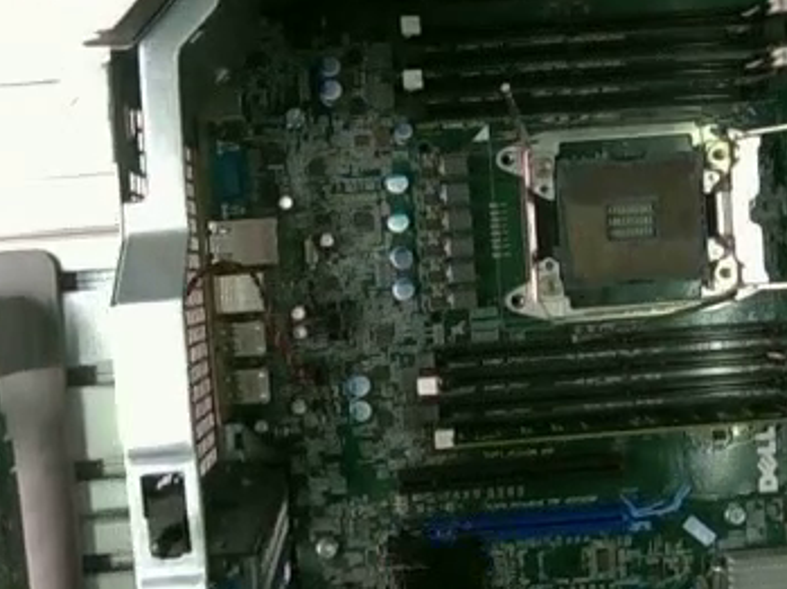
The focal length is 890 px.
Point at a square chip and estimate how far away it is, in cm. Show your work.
Position in the image: (634, 215)
Edges: (560, 226), (705, 217)
Size in the image = √((705 − 560)² + (226 − 217)²) = 145 px
Real size ≈ 5.8 cm
Distance = focal length × real size / size in the image = 890 × 5.8 / 145 = 35.6 cm
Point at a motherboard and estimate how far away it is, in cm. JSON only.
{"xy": [594, 285], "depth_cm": 35.0}
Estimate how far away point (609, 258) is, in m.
0.351
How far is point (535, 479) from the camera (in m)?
0.353
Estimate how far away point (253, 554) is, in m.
0.250
